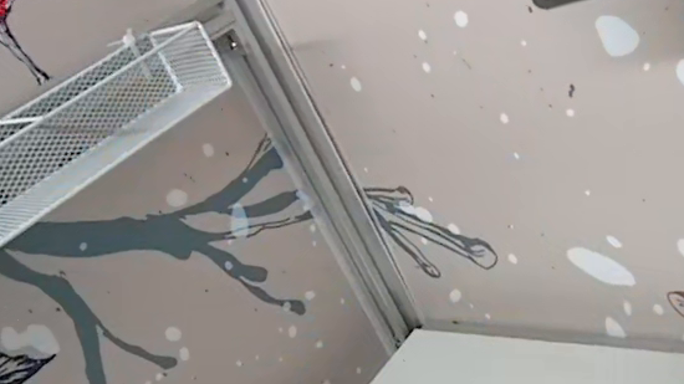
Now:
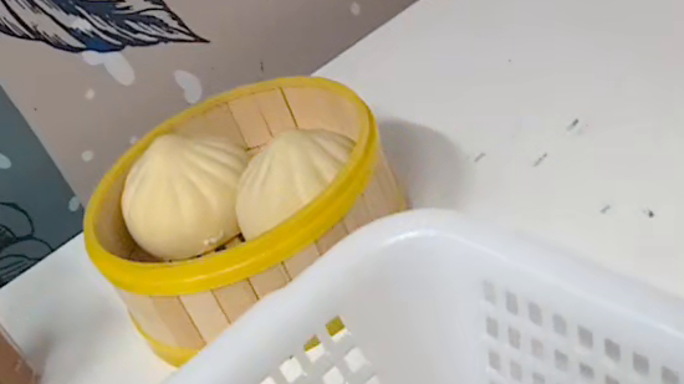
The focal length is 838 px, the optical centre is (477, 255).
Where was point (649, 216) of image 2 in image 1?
out of view
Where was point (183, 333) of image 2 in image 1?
out of view
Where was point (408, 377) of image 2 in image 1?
out of view
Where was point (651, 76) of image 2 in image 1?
out of view
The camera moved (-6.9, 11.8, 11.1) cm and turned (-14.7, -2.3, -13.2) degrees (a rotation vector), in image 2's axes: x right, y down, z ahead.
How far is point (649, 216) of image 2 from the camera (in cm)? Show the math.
In image 1: out of view, so can't triangulate
Depth ≈ 44.2 cm
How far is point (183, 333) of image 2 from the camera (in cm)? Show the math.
In image 1: out of view, so can't triangulate
Depth ≈ 42.2 cm
